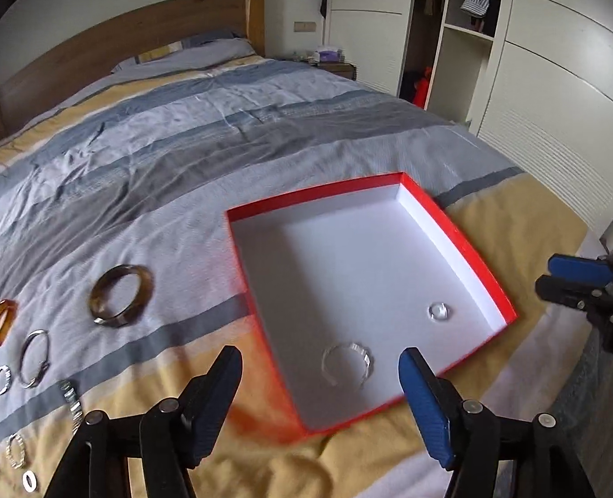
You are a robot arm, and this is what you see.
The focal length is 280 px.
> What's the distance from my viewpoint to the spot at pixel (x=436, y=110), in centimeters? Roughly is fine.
The camera is 134 cm from the spot at pixel (x=436, y=110).
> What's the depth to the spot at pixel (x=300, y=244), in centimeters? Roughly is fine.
About 28 cm.
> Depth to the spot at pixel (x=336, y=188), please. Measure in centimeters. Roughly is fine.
Close to 29 cm.
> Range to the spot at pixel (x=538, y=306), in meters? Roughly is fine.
That's 0.22 m.
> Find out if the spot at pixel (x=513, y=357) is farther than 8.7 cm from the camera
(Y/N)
Y
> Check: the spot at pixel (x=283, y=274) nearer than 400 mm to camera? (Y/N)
Y
